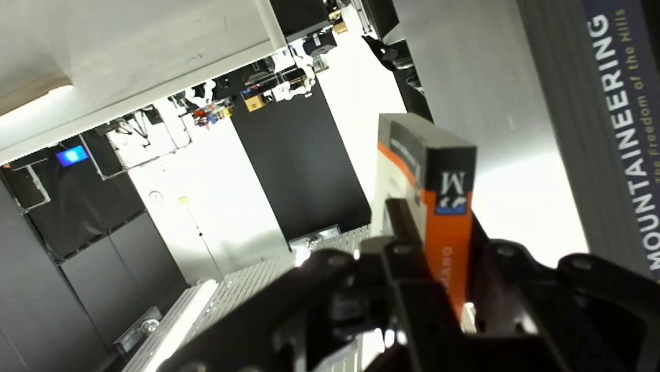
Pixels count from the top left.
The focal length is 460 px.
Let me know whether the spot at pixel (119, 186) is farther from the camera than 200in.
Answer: yes
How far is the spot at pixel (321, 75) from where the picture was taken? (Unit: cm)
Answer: approximately 643.3cm
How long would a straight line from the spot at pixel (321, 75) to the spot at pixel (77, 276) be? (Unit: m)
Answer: approximately 4.249m
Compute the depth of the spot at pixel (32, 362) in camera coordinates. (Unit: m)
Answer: approximately 5.425m
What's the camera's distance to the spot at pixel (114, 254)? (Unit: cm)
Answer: approximately 683.9cm
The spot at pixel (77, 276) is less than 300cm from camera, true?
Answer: no
